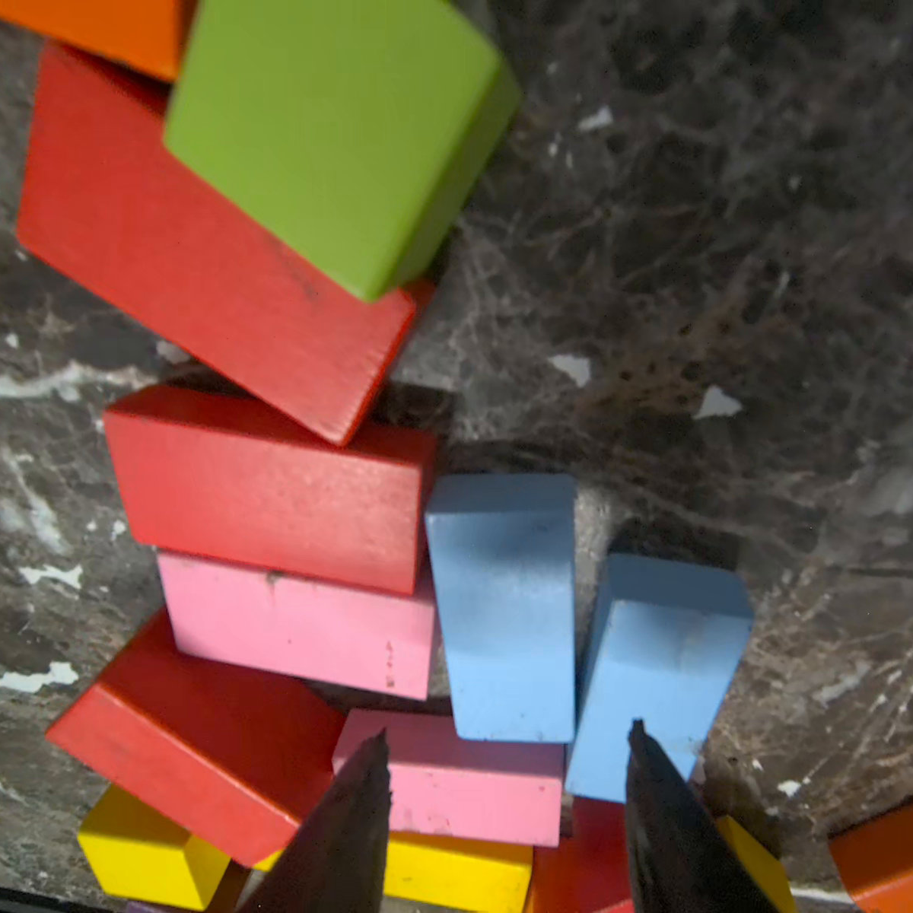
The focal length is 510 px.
If the blue block at (x=499, y=521) were slid straight toward the pink block at (x=265, y=619), would it move right or left across the image?

left

With x increasing rightward in the image, would sorting the list [the pink block at (x=265, y=619), the blue block at (x=499, y=521)] by ascending x leave it unchanged?

yes

